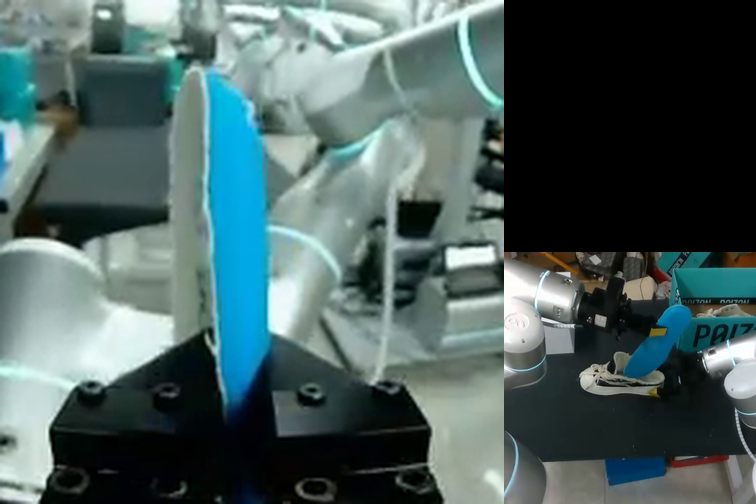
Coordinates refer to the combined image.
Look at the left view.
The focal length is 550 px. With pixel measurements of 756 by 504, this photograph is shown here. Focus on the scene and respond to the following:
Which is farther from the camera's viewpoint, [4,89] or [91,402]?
[4,89]

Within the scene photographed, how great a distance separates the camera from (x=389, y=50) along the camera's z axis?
0.475m

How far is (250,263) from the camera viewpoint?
0.102m

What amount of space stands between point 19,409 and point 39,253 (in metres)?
0.122

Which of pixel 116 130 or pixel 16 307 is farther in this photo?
pixel 116 130

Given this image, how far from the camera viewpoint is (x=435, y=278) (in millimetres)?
1903

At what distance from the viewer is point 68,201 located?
1.257 metres

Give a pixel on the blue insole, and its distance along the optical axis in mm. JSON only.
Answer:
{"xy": [227, 258], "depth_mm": 101}

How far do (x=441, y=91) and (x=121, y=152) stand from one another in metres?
1.468

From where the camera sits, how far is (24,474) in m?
0.299

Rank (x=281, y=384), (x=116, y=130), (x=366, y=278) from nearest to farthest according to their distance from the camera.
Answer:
1. (x=281, y=384)
2. (x=116, y=130)
3. (x=366, y=278)

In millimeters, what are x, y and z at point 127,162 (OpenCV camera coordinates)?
(-392, -273, 1664)

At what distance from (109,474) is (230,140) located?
0.064 m

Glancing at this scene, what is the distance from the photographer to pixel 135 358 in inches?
15.11

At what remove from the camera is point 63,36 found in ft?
14.367

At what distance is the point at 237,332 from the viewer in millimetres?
101

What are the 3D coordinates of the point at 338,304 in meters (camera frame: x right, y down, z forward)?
(0.364, 0.230, 2.295)

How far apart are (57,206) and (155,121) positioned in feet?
3.842
